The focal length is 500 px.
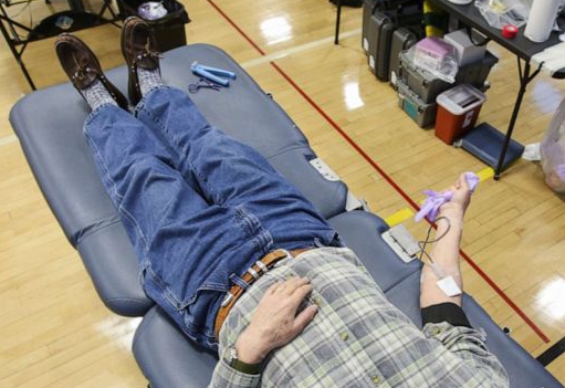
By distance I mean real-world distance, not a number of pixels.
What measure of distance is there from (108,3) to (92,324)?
234 cm

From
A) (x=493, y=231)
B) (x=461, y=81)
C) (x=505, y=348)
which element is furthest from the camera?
(x=461, y=81)

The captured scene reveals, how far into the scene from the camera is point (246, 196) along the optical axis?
173 centimetres

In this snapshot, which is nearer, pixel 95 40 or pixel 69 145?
pixel 69 145

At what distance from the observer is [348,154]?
2874 millimetres

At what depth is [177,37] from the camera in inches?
133

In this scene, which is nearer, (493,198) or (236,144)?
(236,144)

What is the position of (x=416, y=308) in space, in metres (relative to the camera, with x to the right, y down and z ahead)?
(0.44, 0.38, 1.58)

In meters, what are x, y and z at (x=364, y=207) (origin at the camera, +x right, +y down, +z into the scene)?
(0.35, 0.06, 2.06)

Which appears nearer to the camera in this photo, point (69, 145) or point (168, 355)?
point (168, 355)

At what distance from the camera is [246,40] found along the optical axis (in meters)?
3.76

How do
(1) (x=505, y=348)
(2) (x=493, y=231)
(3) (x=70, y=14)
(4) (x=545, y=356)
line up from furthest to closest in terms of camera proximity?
(3) (x=70, y=14) → (2) (x=493, y=231) → (4) (x=545, y=356) → (1) (x=505, y=348)

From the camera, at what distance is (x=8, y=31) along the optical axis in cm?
381

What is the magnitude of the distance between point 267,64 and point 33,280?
194cm

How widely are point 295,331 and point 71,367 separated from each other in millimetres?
1175

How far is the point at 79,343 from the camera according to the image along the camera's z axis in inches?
85.5

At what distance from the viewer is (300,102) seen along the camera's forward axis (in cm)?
325

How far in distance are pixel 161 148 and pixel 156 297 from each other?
61 centimetres

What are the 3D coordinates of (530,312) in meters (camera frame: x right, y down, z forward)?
(1.12, 0.53, 2.07)

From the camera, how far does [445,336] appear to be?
4.53 ft

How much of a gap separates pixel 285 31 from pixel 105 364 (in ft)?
8.66

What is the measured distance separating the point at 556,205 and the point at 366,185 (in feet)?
3.42

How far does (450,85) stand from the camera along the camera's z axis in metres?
2.87
